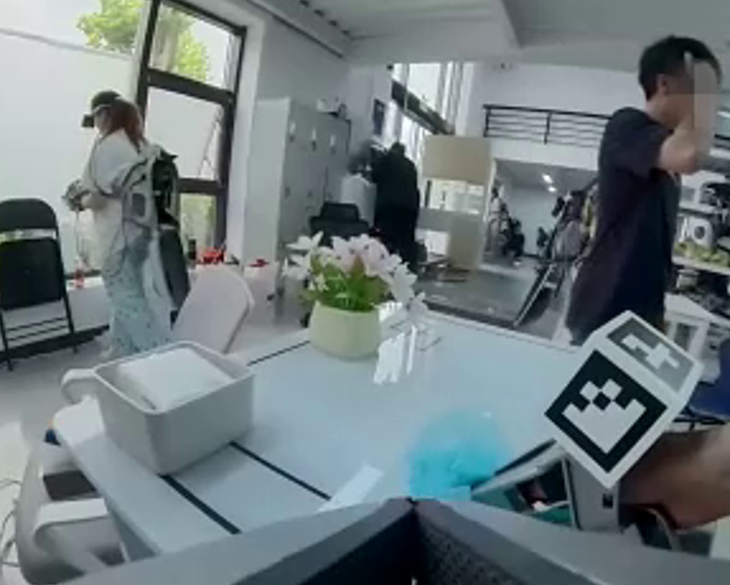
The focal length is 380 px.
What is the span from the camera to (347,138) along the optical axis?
3.79 meters

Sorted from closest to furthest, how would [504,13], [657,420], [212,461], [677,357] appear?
[657,420]
[677,357]
[212,461]
[504,13]

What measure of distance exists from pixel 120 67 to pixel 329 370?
3134mm

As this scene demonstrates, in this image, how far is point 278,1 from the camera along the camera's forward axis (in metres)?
2.97

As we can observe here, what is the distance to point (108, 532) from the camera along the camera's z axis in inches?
22.30

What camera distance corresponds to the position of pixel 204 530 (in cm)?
26.3

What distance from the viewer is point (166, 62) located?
2725 mm

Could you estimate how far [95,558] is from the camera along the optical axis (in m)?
0.53

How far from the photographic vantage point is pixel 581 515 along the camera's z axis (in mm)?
187

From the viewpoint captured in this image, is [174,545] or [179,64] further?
[179,64]

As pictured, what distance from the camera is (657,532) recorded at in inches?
7.01

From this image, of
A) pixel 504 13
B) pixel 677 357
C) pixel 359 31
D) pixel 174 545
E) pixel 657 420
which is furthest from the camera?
pixel 359 31

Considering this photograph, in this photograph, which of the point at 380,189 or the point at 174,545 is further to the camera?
the point at 380,189

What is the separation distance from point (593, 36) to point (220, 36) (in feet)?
10.96

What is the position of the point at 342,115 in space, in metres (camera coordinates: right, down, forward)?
(-0.248, -1.751, 3.647)

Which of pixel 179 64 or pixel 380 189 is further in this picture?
pixel 380 189

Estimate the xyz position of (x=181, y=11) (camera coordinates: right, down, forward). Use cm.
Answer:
(-154.8, -230.6, 266.9)

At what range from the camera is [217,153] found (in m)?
3.43

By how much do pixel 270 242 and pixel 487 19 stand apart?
284.8 centimetres

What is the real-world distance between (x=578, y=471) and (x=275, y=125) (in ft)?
11.20

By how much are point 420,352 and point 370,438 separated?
11.64 inches

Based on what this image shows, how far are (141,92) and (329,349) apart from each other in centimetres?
304.0

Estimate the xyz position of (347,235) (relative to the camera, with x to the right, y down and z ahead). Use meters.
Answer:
(-0.157, -0.495, 3.302)
